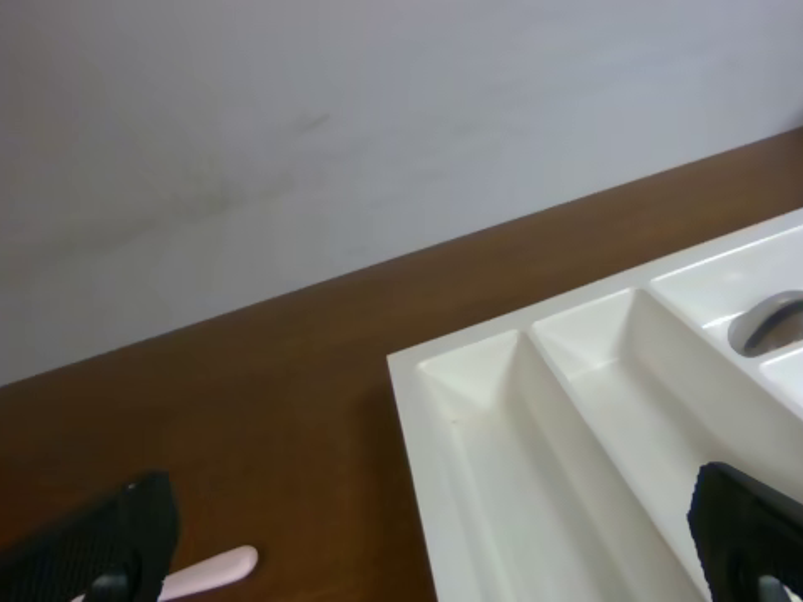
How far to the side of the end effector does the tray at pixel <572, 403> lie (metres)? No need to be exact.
right by 0.07 metres
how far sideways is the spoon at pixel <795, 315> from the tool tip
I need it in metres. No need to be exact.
right by 0.23 metres
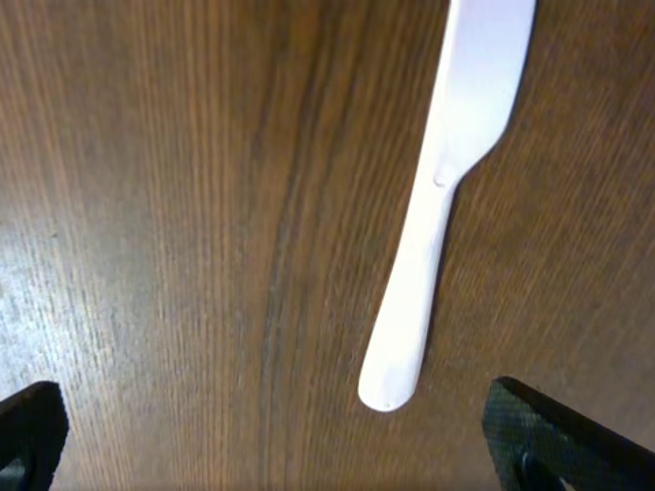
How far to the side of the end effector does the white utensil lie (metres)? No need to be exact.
right by 0.05 metres
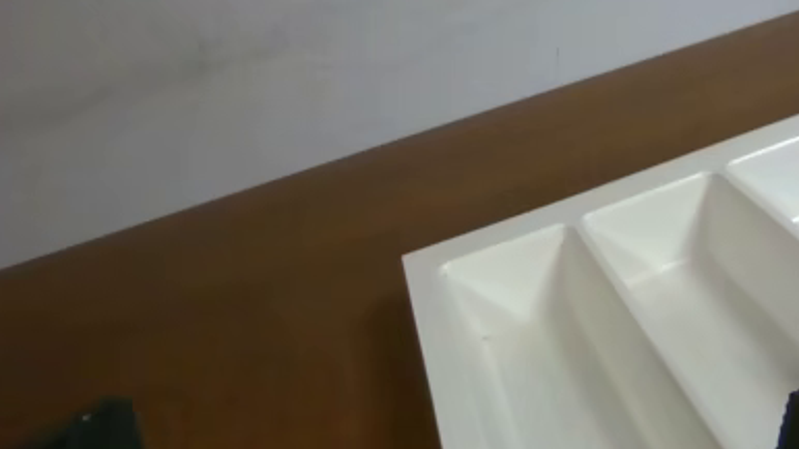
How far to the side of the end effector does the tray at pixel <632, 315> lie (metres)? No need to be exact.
right by 0.07 metres
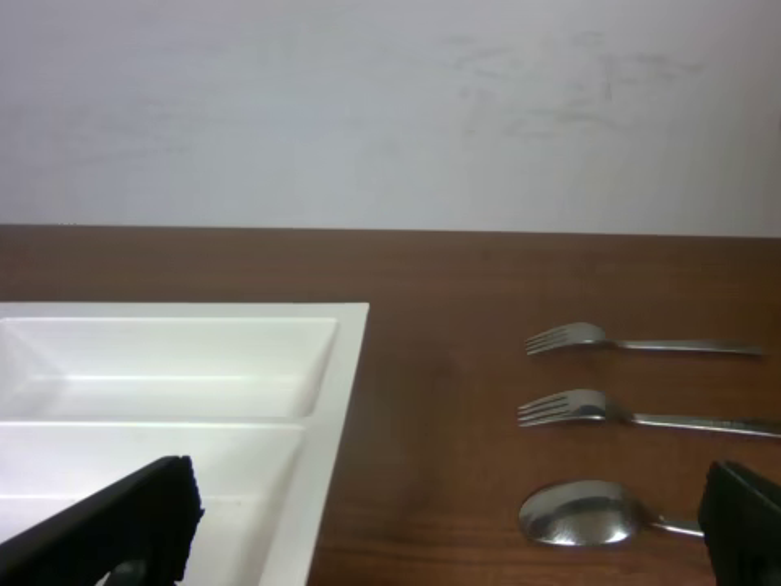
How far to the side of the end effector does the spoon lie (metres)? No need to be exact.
right by 0.08 metres
